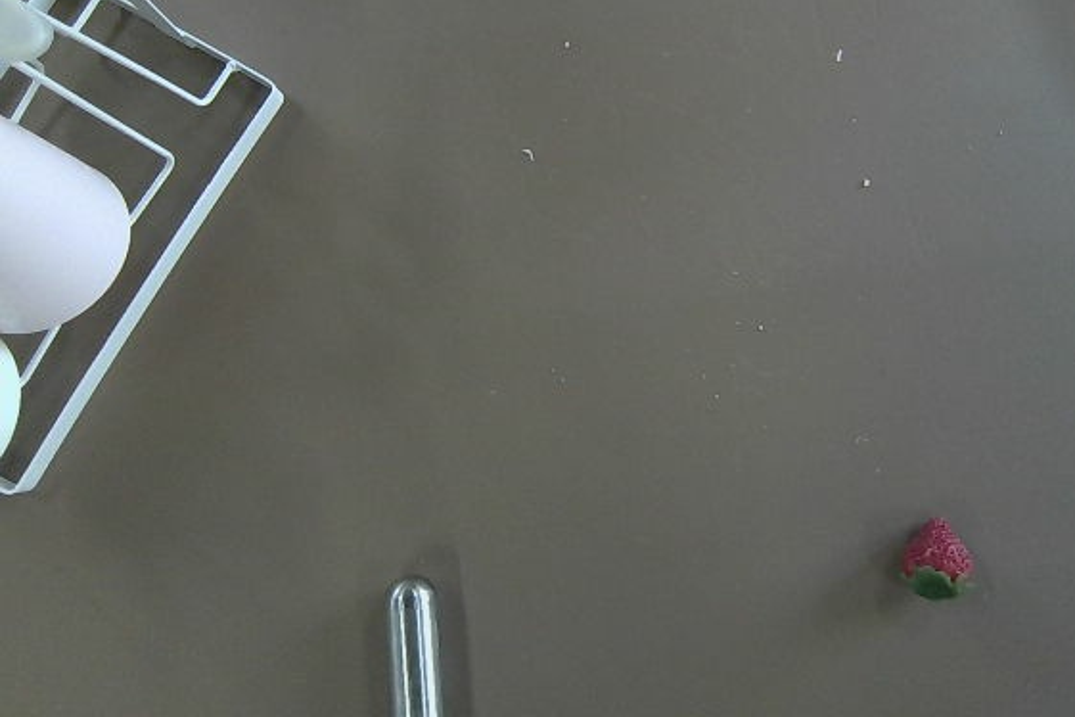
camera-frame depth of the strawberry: 42 cm
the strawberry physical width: 3 cm
